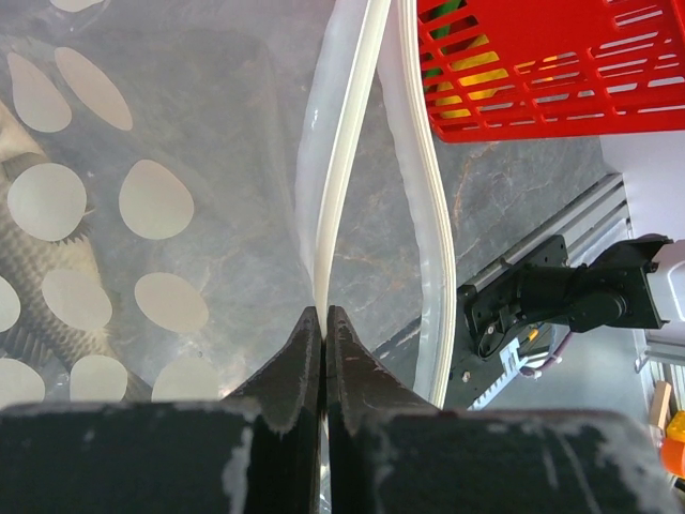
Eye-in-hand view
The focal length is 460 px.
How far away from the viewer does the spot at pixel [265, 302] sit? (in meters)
0.339
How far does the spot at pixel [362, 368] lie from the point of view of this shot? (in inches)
3.7
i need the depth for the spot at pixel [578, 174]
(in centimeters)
62.3
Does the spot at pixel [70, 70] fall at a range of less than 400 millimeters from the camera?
Yes.
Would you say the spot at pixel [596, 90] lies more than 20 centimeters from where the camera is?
Yes.
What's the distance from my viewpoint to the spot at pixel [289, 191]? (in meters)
0.350
